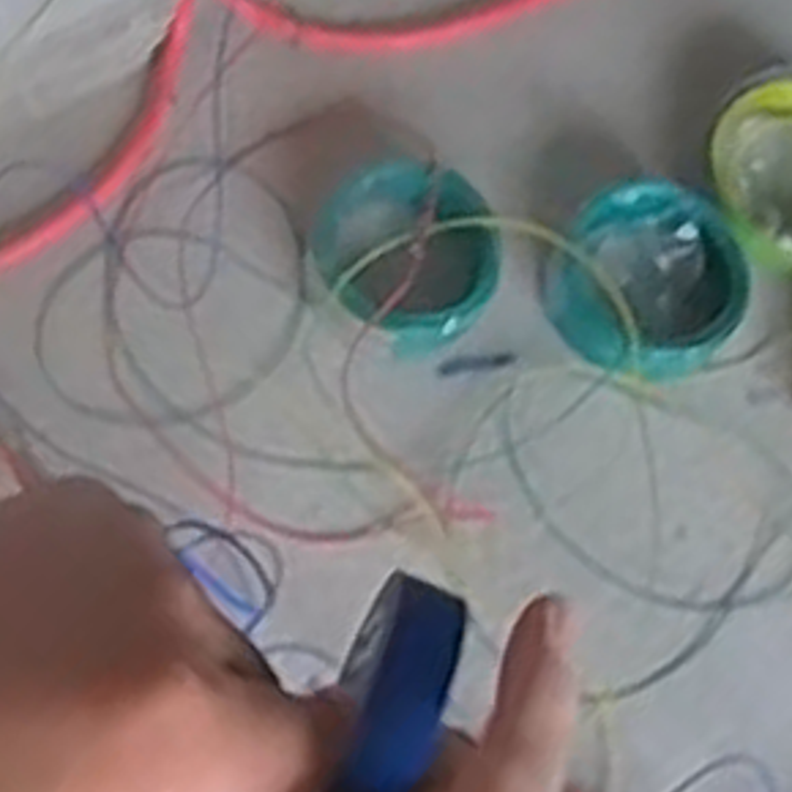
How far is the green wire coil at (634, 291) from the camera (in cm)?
160.5
